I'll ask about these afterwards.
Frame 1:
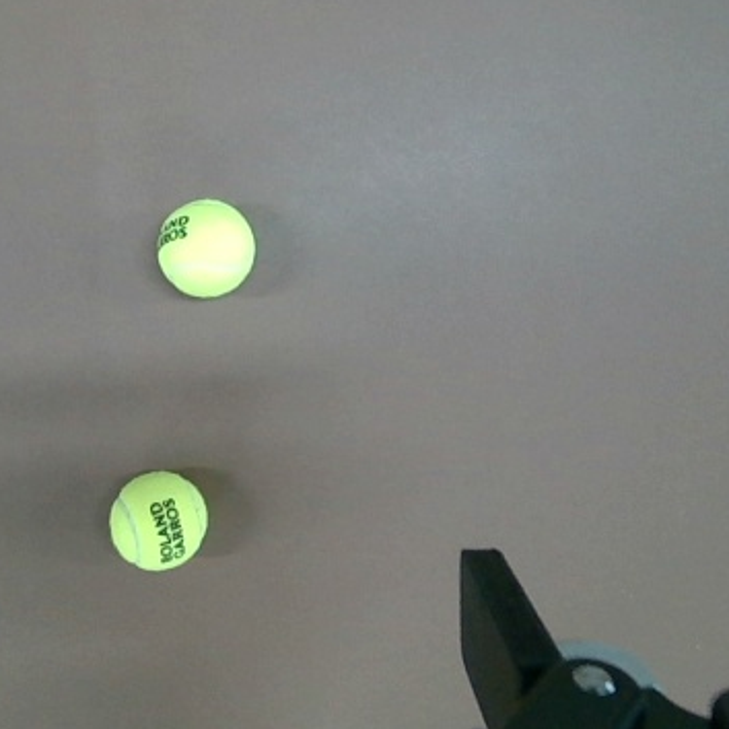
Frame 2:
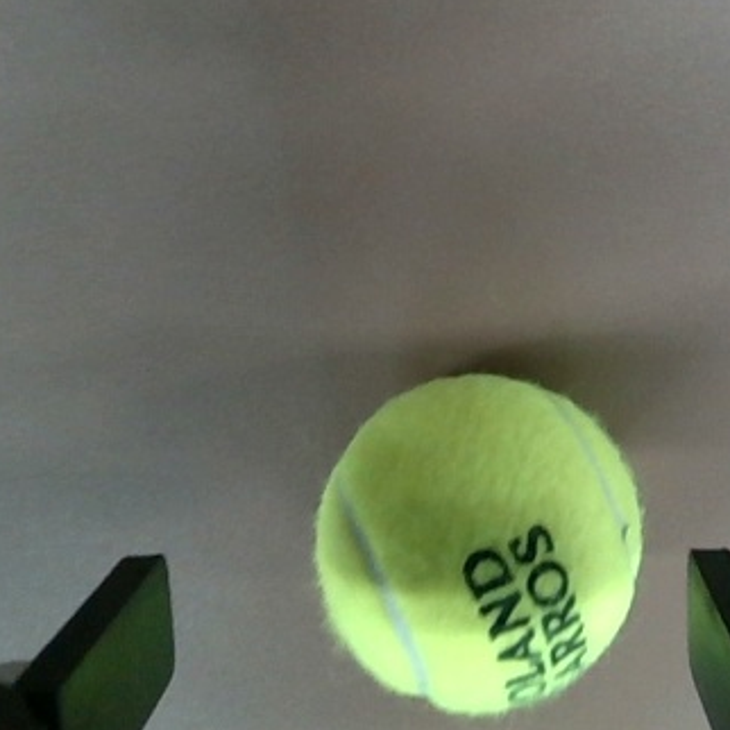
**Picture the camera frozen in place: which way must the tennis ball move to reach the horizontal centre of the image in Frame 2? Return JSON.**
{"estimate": "left"}

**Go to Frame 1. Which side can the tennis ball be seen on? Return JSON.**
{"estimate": "left"}

